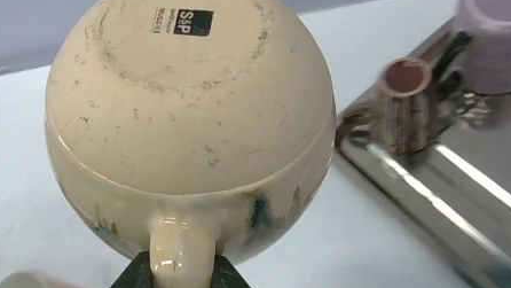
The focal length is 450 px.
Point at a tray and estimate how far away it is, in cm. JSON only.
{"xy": [482, 188], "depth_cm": 41.7}
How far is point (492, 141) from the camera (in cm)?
42.9
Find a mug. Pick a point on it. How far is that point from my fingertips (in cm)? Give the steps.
Where the fingertips would meet: at (182, 264), depth ≈ 14.9 cm
Mug: at (191, 111), depth ≈ 11.9 cm
Forward = object depth − fingertip depth = 11.9 − 14.9 = -3.0 cm
Right of the fingertips ≈ 0.3 cm
Down from the fingertips ≈ -4.4 cm
Total distance = √(forward² + right² + down²) = √((-3.0)² + 0.3² + (-4.4)²) = 5.3 cm
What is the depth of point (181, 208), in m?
0.123
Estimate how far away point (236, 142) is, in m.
0.120
